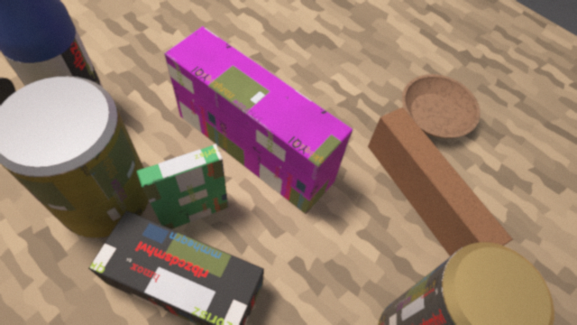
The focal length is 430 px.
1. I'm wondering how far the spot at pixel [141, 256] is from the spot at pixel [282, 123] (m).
0.132
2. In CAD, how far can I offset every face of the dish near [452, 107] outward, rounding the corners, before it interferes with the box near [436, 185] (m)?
0.020
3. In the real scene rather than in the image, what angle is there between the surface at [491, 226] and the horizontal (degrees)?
0
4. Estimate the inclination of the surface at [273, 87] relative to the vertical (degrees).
90
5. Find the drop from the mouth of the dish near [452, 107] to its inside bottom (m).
0.014
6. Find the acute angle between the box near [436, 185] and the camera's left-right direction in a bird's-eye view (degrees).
60
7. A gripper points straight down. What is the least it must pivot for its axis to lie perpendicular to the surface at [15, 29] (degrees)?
68
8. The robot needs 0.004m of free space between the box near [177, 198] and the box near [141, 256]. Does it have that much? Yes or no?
yes
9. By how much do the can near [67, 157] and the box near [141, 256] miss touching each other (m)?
0.006
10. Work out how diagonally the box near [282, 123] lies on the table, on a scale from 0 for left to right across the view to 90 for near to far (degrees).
39
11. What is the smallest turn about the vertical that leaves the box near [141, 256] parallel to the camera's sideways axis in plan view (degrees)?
22
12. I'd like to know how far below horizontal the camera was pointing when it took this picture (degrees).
60
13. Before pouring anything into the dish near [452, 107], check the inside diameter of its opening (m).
0.069
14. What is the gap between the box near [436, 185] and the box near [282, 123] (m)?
0.047
